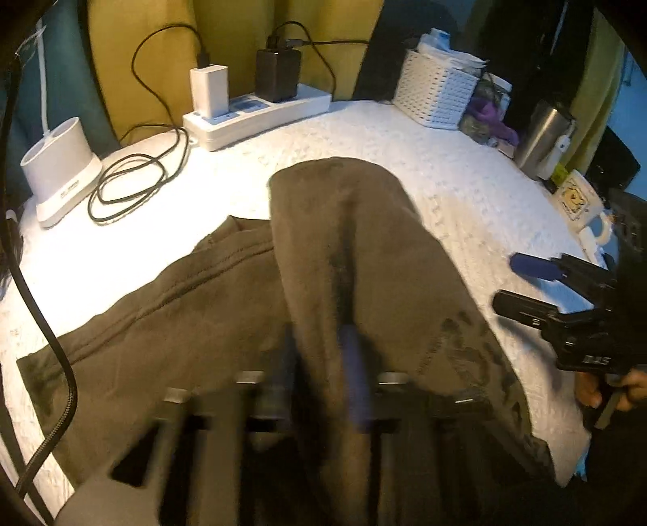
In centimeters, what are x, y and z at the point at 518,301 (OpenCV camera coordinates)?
(13.2, 2.3, 12.7)

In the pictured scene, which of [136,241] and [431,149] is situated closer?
[136,241]

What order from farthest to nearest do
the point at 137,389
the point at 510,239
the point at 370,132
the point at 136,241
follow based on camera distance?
the point at 370,132, the point at 510,239, the point at 136,241, the point at 137,389

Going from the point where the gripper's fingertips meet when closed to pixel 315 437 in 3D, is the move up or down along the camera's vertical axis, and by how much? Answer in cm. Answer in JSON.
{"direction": "down", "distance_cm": 4.6}

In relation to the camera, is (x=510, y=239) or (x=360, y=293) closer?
(x=360, y=293)

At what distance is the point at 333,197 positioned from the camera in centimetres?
16.2

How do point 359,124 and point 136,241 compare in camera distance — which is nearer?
point 136,241

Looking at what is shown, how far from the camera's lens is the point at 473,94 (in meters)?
0.33

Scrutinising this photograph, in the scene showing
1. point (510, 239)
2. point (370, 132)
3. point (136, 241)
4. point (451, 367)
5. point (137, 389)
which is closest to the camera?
point (137, 389)

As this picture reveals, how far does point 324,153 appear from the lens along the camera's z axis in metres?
0.24

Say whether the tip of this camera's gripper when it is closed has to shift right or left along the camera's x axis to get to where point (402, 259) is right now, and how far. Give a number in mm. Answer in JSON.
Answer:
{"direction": "right", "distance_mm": 51}

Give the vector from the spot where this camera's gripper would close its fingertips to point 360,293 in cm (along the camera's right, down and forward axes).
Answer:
(2.3, -2.0, 1.1)

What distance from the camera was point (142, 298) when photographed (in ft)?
0.39

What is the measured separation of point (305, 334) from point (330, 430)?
0.05m

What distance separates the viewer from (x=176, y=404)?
0.204 feet

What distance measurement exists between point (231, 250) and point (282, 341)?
0.07 metres

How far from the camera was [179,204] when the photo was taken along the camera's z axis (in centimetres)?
17.5

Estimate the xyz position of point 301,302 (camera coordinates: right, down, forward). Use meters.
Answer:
(-0.010, 0.017, 0.125)

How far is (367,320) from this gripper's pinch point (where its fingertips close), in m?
0.03

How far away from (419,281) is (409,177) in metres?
0.14

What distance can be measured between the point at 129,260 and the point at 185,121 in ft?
0.59

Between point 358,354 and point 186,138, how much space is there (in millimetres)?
273

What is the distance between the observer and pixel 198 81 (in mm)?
178

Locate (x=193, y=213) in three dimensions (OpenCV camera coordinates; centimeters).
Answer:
(-10.0, -4.3, 17.3)

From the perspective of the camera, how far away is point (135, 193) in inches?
6.77

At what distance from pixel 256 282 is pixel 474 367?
14.0cm

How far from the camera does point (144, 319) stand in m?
0.11
